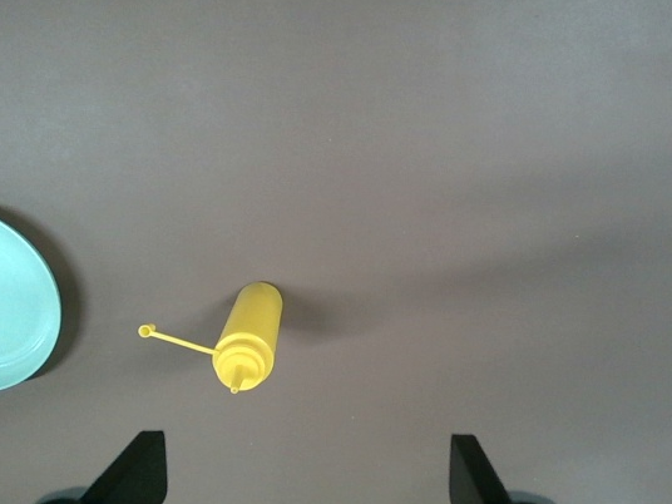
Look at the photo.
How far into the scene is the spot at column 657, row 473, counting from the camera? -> 0.581 m
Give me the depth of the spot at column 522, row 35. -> 0.458 m
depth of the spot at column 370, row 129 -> 0.474 m
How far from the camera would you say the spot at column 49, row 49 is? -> 0.449 m
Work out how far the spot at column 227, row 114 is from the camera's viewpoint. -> 0.466 m
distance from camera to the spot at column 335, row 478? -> 0.567 m
